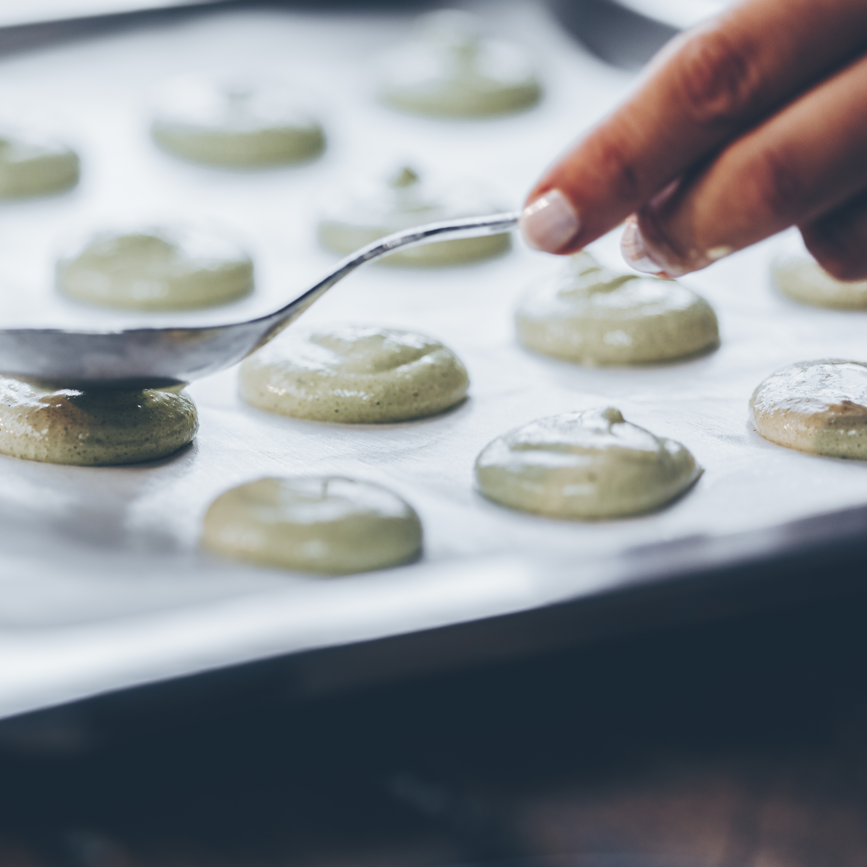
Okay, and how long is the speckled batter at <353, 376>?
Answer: 39 mm
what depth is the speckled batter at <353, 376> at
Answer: 360 mm
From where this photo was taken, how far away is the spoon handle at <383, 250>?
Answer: 333 mm
